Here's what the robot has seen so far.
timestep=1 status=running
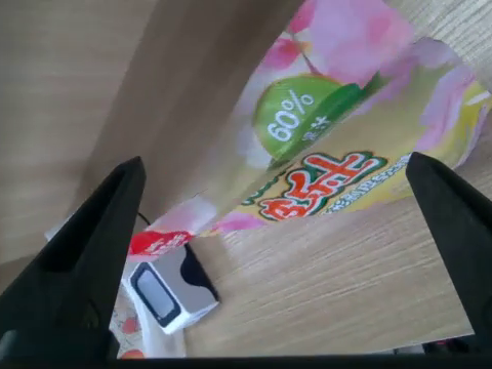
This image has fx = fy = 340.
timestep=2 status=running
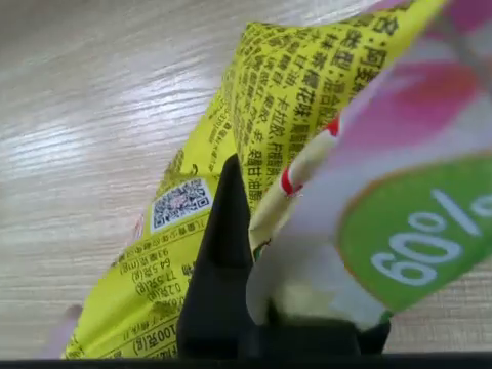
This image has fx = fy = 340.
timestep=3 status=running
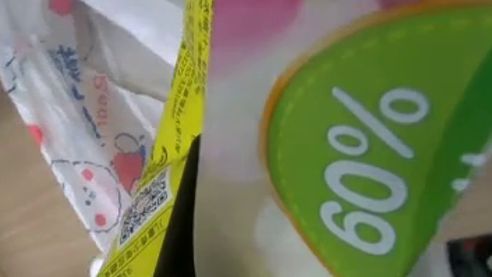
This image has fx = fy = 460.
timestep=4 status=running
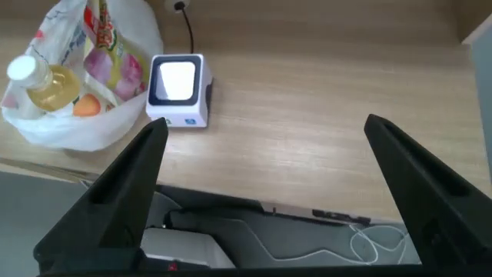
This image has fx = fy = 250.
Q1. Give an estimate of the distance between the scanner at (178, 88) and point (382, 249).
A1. 1.096 meters

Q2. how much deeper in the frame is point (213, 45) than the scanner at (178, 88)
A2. 0.088 meters

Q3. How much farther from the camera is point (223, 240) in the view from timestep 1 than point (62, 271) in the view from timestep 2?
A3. 0.170 meters

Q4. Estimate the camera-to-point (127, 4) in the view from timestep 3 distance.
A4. 0.310 meters

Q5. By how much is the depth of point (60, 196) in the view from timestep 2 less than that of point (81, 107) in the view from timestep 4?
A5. 0.145 meters

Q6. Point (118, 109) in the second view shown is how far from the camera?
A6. 0.211 meters

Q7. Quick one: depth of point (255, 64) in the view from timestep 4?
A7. 0.475 meters

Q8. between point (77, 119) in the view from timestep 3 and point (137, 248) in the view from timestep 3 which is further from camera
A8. point (77, 119) in the view from timestep 3

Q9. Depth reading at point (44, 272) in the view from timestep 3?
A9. 0.596 meters

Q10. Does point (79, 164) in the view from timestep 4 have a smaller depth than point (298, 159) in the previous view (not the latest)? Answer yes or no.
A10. no

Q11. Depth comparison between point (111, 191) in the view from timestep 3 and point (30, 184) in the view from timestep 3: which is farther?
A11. point (30, 184) in the view from timestep 3

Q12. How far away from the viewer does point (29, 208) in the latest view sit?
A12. 1.129 meters

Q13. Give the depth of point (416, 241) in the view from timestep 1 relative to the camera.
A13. 0.256 meters

